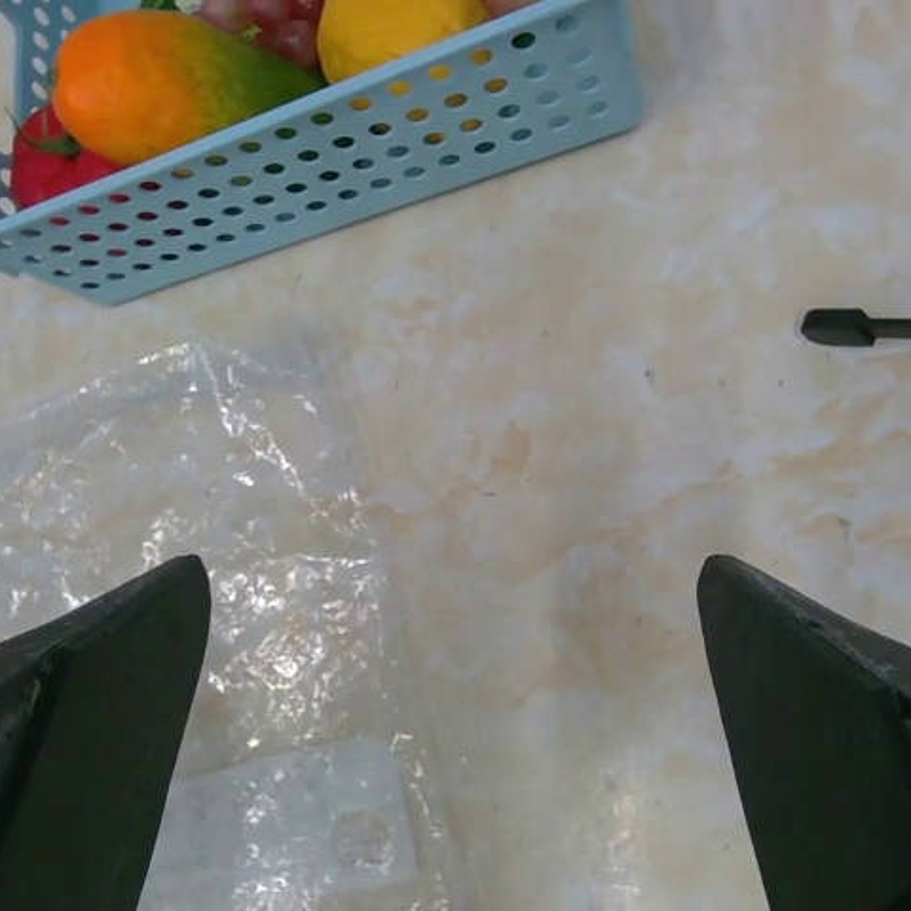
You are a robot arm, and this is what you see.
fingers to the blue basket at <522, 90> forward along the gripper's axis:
8.0 in
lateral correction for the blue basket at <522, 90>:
right
